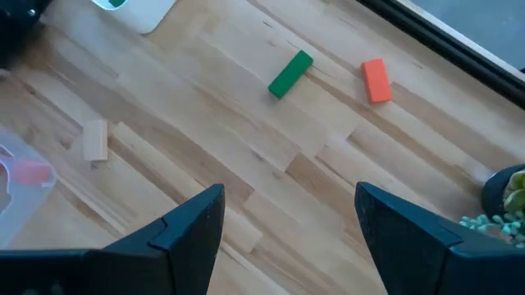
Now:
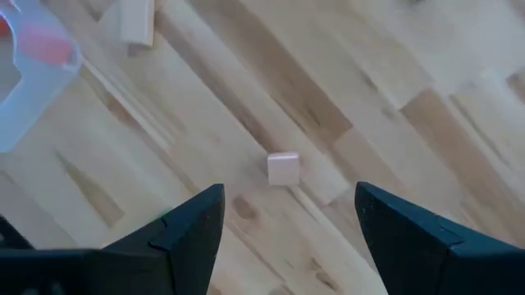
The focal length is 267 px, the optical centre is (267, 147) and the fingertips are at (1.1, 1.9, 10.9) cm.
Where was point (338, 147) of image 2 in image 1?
[247, 206]
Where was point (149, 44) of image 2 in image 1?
[105, 158]
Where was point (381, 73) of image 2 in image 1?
[265, 150]
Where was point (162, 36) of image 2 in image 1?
[113, 151]
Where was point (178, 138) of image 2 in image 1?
[131, 222]
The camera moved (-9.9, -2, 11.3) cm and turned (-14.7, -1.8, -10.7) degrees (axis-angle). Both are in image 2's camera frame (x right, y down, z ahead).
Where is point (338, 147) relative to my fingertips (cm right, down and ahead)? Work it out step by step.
In image 1: (247, 206)
Lens distortion: small
Corrected for the turn = (247, 206) rotated by (14.7, 1.8, 10.7) degrees = (252, 133)
Disparity in x = 252 − 338 = -86 px
Pixels from centre = 252 − 267 = -15 px
Depth = (focal length × move right − pixels from centre × move ahead) / disparity = (267 × (-9.9) − (-15) × 11.3) / (-86) = (-2643.3 − (-169.5)) / (-86) = -2473.8 / (-86) = 28.8 cm
Right of the camera = (x − centre x) × depth / focal length = (338 − 267) × 28.8 / 267 = 7.7 cm
Down from the camera = (y − centre y) × depth / focal length = (147 − 147) × 28.8 / 267 = 0.0 cm
From the fingertips = (right, down, depth) − fingertips = (7.7, 0.0, 28.8) − (1.1, 1.9, 10.9) = (6.6, -1.9, 17.9) cm
Between the fingers? no
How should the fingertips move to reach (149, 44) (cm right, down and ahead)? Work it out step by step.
In image 1: (105, 158)
Lens distortion: small, but the shift is too small to rely on once the turn is undone
Estimated depth ≈ 28.2 cm
Right of the camera ≈ -12.6 cm
Down from the camera ≈ -11.1 cm
From the fingertips = (right, down, depth) − fingertips = (-12.6, -11.1, 28.2) − (1.1, 1.9, 10.9) = (-13.7, -13.0, 17.3) cm
Between the fingers? no
